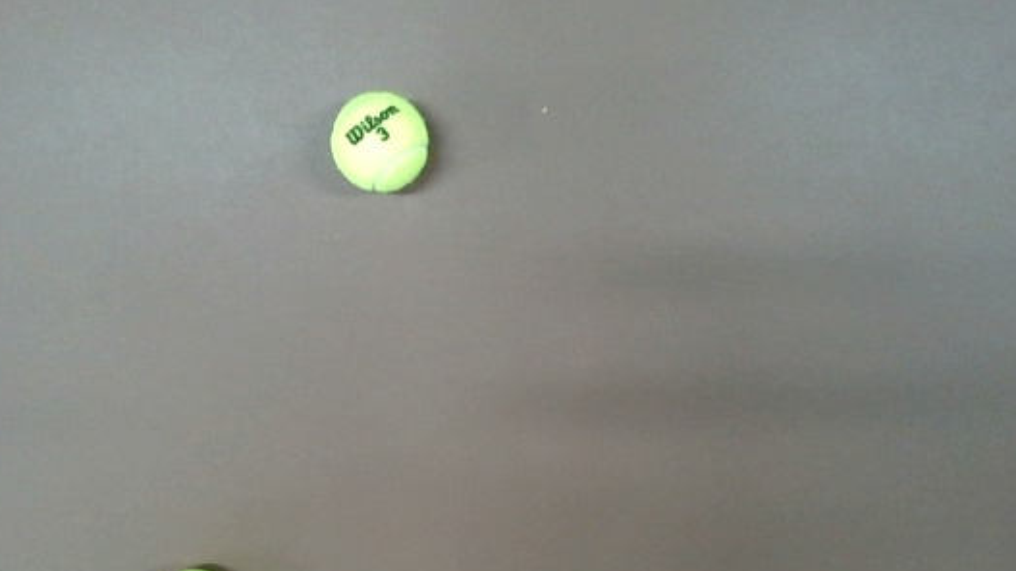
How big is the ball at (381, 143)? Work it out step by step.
Actual size ≈ 6.8 cm
Edges: (344, 106), (415, 177)
Apparent size = √((415 - 344)² + (177 - 106)²) = 100 px
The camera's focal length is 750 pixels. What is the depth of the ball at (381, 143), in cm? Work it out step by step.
Distance from the camera = focal length × actual size / apparent size = 750 × 6.8 / 100 = 51.0 cm
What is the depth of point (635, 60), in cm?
54.8
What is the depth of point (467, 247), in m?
0.590
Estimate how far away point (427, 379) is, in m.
0.622
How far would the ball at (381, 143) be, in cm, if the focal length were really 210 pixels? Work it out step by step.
Distance from the camera = focal length × actual size / apparent size = 210 × 6.8 / 100 = 14.3 cm
